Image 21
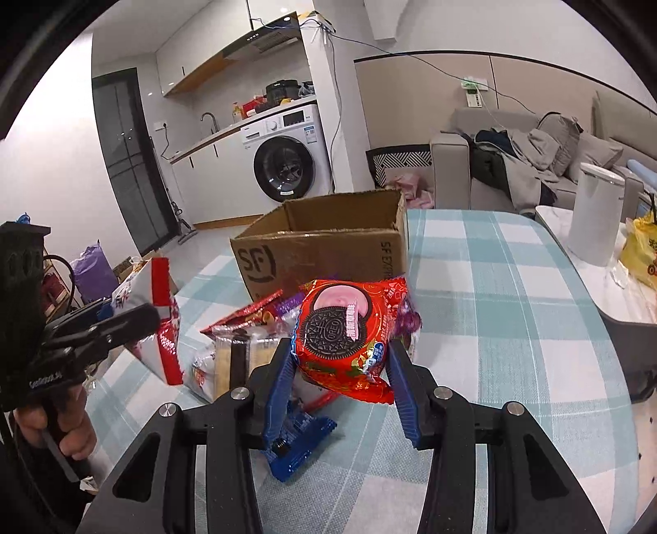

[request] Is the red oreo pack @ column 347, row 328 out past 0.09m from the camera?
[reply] Yes.
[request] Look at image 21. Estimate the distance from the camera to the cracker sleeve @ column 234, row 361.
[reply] Approx. 0.168m.
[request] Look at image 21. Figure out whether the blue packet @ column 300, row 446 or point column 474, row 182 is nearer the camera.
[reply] The blue packet @ column 300, row 446.
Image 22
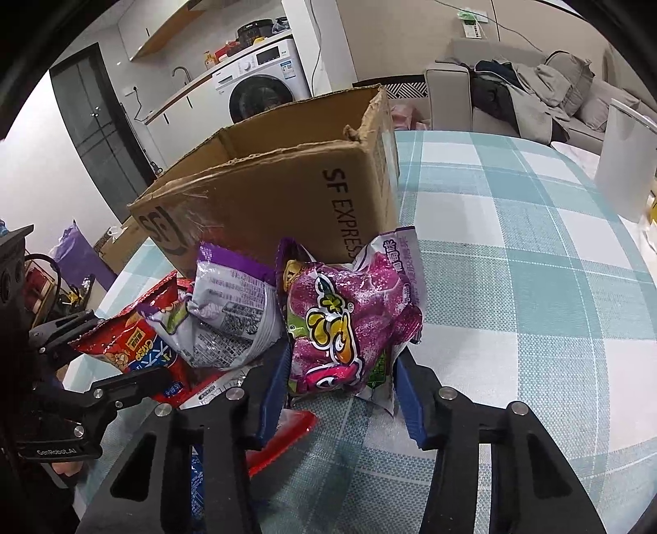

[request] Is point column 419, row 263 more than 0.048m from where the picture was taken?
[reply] Yes.
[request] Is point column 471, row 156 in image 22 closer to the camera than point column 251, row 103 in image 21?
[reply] Yes.
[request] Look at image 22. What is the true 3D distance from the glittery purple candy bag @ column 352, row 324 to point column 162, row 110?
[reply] Approx. 2.640m.
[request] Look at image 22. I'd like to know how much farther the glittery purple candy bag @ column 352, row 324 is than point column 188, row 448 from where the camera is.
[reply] Approx. 0.040m.
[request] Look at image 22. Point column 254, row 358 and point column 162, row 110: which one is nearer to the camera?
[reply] Point column 254, row 358.
